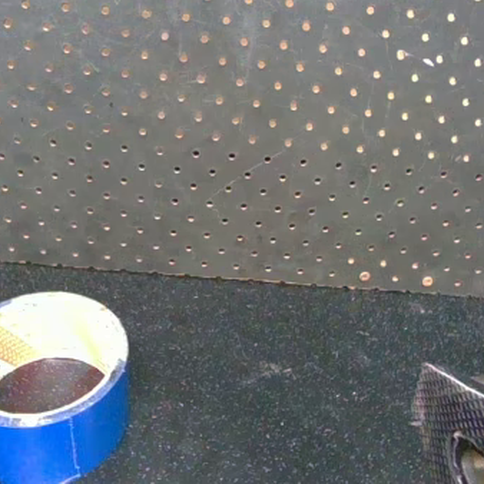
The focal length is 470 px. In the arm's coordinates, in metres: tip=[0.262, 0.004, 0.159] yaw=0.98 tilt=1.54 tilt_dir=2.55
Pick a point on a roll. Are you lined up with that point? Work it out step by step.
Roll: at (53, 426)
Going straight down, the gripper lands: below the picture
Gap right in the picture ~ -0.058 m
Gap up in the picture ~ 0.063 m
Picture right, in the arm's axes = (cos(yaw), sin(yaw)) = (cos(0.98), sin(0.98)) = (0.557, 0.830)
Picture up, in the arm's axes = (-sin(yaw), cos(yaw)) = (-0.830, 0.557)
Move = gap right * picture right + gap up * picture up = -0.058 * (0.557, 0.830) + 0.063 * (-0.830, 0.557) = (-0.085, -0.013) m
Target = tip + move = (0.262, 0.004) + (-0.085, -0.013) = (0.177, -0.009) m
Length of the move = sqrt((-0.085)**2 + (-0.013)**2) = 0.086 m
Lined up (within 0.02 m)? 0.086 >= 0.02, so no
